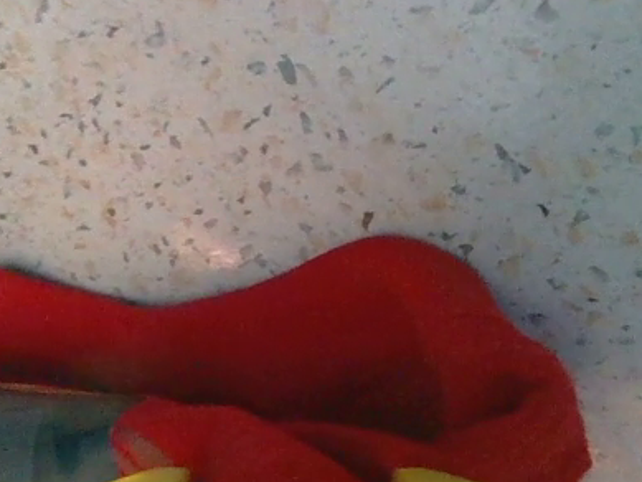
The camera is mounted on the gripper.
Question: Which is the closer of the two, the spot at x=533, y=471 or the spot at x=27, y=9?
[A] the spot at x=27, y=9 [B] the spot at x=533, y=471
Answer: [B] the spot at x=533, y=471

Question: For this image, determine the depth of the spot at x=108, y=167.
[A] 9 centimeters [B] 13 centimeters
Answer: [B] 13 centimeters

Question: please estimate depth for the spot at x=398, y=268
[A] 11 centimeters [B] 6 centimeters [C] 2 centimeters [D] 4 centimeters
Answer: [A] 11 centimeters

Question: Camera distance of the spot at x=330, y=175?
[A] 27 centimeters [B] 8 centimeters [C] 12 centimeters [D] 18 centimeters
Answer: [C] 12 centimeters

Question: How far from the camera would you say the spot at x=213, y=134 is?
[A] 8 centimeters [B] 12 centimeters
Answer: [B] 12 centimeters

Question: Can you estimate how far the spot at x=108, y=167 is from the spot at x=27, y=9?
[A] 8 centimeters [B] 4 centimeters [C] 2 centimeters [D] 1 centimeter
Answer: [B] 4 centimeters

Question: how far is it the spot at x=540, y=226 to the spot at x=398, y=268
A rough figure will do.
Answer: 2 centimeters.

